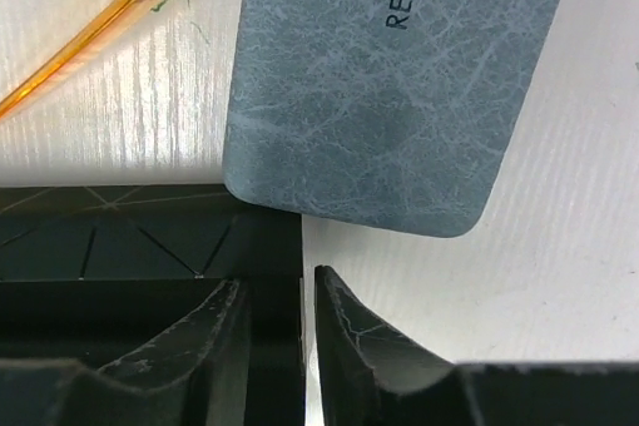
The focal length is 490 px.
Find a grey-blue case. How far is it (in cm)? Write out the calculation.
Location: (394, 33)
Edge pixels: (238, 40), (529, 79)
Apparent span = sqrt((529 - 238)^2 + (79 - 40)^2) = 294 px
True span: about 6.3 cm
Distance = focal length * true span / apparent span = 490 * 6.3 / 294 = 10.5 cm
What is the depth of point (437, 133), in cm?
11.0
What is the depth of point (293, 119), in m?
0.11
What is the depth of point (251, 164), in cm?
11.6
